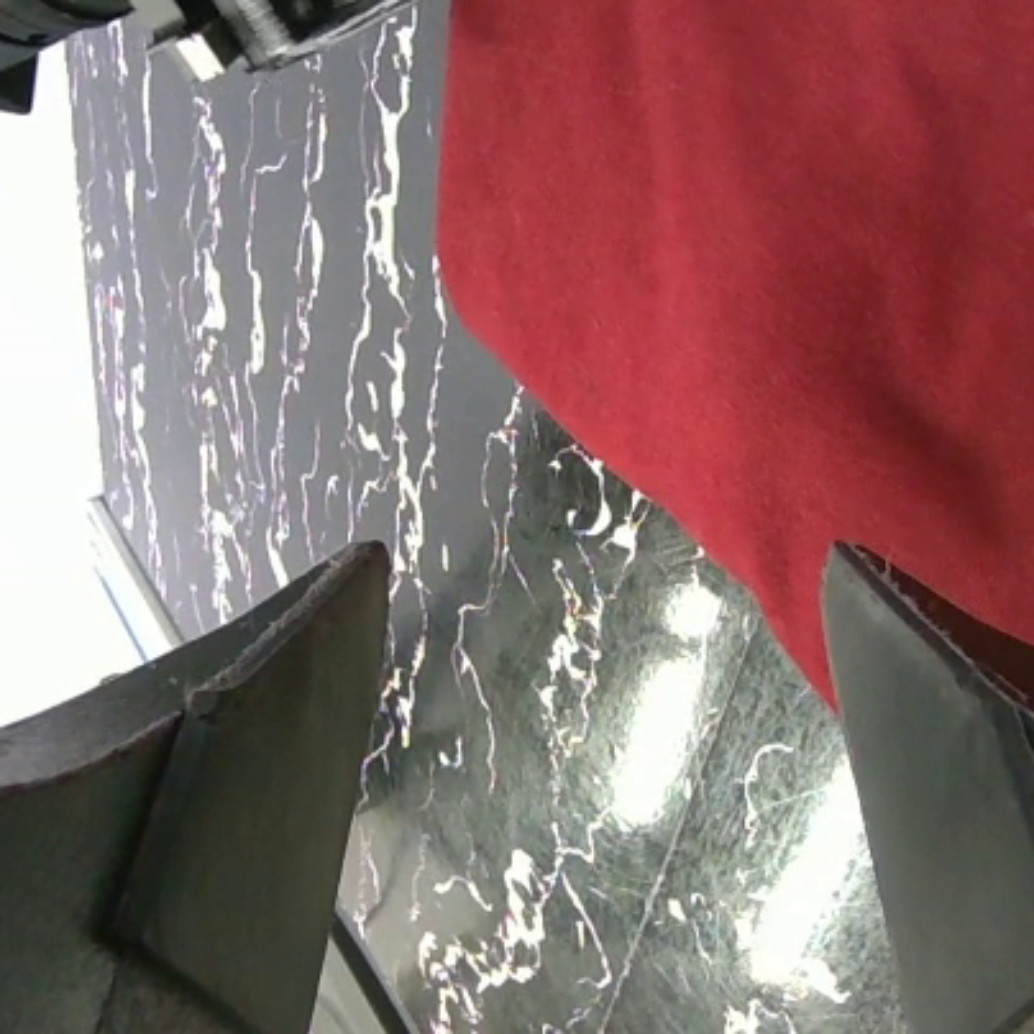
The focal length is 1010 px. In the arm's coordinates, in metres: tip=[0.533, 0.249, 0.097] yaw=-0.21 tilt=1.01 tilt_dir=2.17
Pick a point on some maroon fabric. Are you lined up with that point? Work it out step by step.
Maroon fabric: at (930, 188)
Going straight down, the gripper lands at: (875, 471)
Error right in the picture ≈ 0.007 m
Error up in the picture ≈ 0.054 m
Picture right, in the arm's axes = (cos(yaw), sin(yaw)) = (cos(-0.21), sin(-0.21)) = (0.978, -0.208)
Picture up, in the arm's axes = (-sin(yaw), cos(yaw)) = (0.208, 0.978)
Move = error right · picture right + error up · picture up = 0.007 · (0.978, -0.208) + 0.054 · (0.208, 0.978) = (0.018, 0.051) m
Target = tip + move = (0.533, 0.249) + (0.018, 0.051) = (0.551, 0.300) m
Distance to move = √(0.018² + 0.051²) = 0.054 m
Lined up (within 0.02 m)? 0.054 ≥ 0.02, so no
